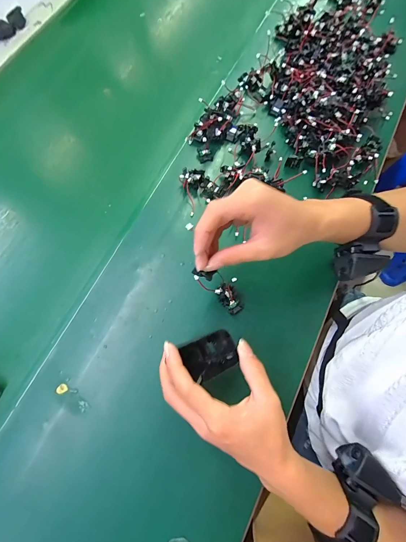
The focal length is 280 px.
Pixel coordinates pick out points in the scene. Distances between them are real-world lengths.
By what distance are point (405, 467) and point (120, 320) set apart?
332 millimetres

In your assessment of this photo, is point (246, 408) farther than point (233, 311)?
No

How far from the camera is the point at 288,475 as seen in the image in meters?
0.246

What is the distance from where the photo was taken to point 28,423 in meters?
0.308

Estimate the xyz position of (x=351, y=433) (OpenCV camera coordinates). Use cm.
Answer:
(18.4, 20.4, 34.9)

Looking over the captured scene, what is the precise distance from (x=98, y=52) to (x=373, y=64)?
942 mm

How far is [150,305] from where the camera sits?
1.205ft

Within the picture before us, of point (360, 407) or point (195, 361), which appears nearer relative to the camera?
point (195, 361)

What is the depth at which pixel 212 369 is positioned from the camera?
0.300m

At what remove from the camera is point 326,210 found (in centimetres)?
29.6

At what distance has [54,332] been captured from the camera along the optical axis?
35.0 centimetres

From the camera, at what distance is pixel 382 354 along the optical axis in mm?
311

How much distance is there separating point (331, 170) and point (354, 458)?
0.380 metres

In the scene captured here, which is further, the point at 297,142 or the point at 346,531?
the point at 297,142

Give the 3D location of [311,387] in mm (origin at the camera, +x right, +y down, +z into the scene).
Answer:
(169, 186, 442)

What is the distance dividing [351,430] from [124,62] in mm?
1272

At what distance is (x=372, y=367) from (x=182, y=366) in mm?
220

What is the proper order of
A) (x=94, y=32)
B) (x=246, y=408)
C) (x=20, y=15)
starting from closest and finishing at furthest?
(x=246, y=408)
(x=20, y=15)
(x=94, y=32)

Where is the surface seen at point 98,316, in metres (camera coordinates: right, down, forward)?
(-0.139, 0.062, 0.358)

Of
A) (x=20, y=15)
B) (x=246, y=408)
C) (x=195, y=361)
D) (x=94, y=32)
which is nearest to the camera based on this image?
(x=246, y=408)

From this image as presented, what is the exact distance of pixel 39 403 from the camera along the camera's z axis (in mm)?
316

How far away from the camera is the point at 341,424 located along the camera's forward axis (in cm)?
35.5

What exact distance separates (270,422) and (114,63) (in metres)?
1.260
